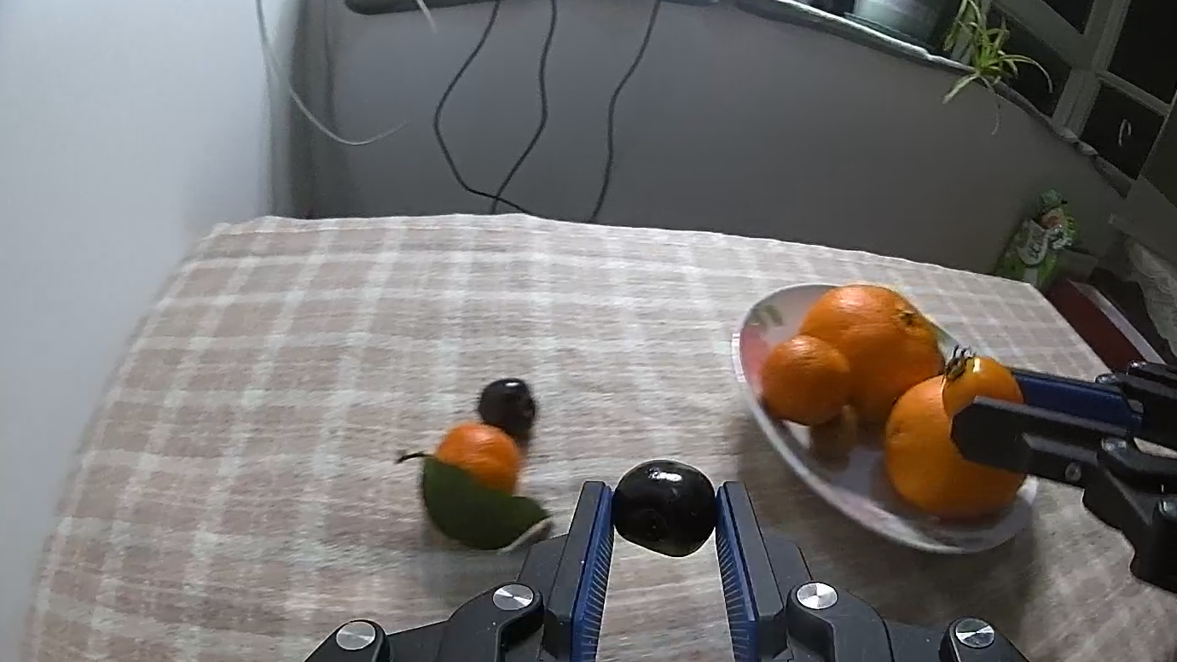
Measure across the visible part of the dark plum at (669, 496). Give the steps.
Actual size ≈ 2.2 cm
Edges: (648, 549), (683, 463)
Size in the image = √((683 - 648)² + (549 - 463)²) = 93 px
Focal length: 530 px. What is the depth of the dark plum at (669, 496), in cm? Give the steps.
Depth = focal length · actual size / size in the image = 530 · 2.2 / 93 = 12.5 cm
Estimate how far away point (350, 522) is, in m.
0.16
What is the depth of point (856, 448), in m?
0.23
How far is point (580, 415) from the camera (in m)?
0.23
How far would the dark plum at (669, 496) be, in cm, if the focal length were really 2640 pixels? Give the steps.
Depth = focal length · actual size / size in the image = 2640 · 2.2 / 93 = 62.5 cm
